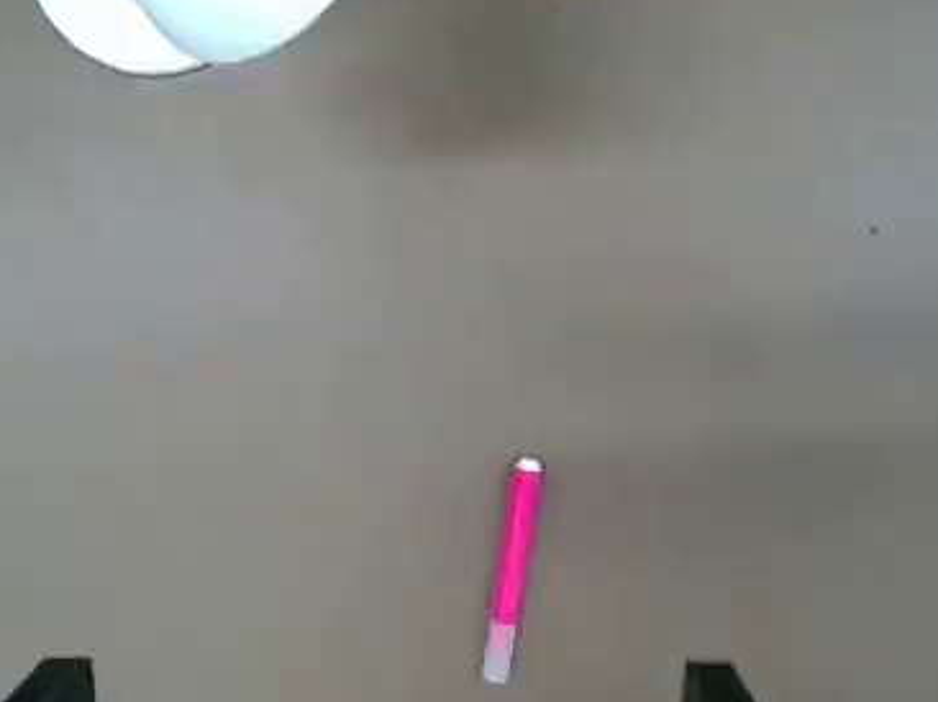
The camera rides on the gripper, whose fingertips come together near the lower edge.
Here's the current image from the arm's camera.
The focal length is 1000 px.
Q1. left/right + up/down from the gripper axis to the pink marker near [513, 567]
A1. You'd move 1.5 in to the right and 4.9 in down.

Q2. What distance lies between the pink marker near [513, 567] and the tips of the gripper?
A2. The pink marker near [513, 567] is 16.9 in away.

